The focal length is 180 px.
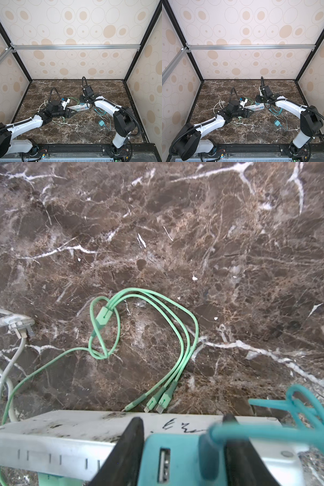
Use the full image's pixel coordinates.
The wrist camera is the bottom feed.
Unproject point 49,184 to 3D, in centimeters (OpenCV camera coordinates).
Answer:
(-22.3, -26.2, 39.1)

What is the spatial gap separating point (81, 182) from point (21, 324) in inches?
10.17

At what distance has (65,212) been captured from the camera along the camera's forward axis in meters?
0.356

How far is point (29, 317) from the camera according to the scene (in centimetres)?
34.8

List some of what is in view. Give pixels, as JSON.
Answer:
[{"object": "mint green plug", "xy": [49, 479]}, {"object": "green multi-head cable", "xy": [104, 316]}]

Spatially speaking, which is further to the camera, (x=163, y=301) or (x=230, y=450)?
(x=163, y=301)

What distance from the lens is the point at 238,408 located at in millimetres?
187

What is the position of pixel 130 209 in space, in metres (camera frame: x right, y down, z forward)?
(-0.048, -0.169, 0.294)

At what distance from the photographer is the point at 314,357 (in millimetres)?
164

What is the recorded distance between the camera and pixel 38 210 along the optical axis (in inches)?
15.41

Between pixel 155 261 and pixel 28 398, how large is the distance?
290 millimetres

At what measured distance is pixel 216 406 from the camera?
0.197 m

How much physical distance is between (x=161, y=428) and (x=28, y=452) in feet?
0.428

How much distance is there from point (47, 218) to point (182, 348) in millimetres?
359

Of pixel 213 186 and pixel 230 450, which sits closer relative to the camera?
pixel 230 450

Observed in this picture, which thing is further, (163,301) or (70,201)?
(70,201)

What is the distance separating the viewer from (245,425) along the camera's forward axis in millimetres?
81

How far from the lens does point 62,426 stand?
0.691 ft
